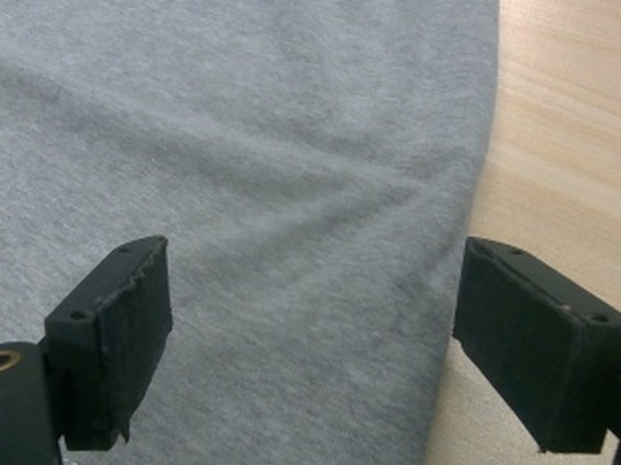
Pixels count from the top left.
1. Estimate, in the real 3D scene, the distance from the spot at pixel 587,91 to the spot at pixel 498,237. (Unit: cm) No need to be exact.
7 cm
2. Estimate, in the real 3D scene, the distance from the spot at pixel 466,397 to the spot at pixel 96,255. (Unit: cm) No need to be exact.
11 cm
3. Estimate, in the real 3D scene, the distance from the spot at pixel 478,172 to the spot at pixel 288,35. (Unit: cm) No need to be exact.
9 cm
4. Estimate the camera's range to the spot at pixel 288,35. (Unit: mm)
176 mm
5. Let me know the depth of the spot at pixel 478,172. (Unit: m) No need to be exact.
0.15 m
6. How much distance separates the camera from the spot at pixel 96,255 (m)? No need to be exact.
0.13 m
